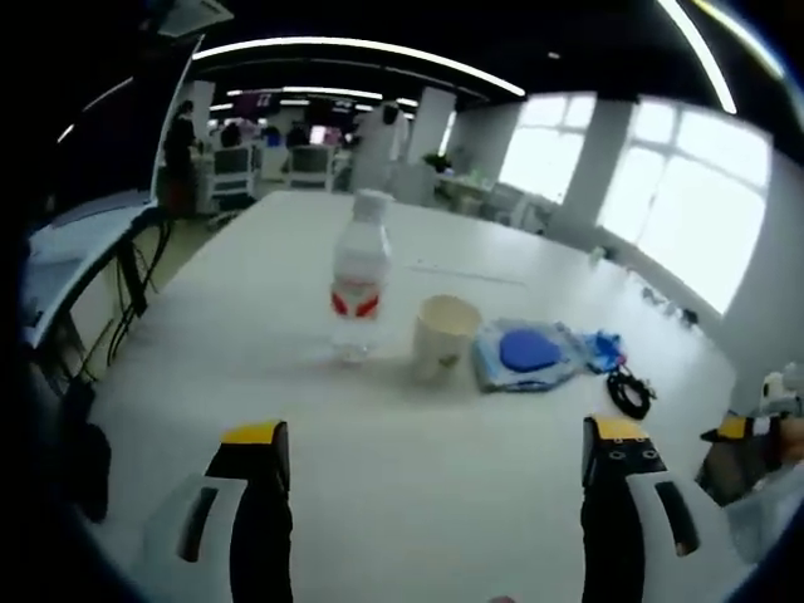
> How long do you think the paper cup seen at (x=447, y=320) is (cm)? A rough figure will do.
9 centimeters
> What's the camera's distance to the bottle (cm)? A rough figure will do.
22 centimeters
> Width across the paper cup seen at (x=447, y=320), please. I need it in cm. A rough figure will do.
5 centimeters
> Order the paper cup seen at (x=447, y=320) and the blue disc by distance to the camera: which is closest?
the paper cup
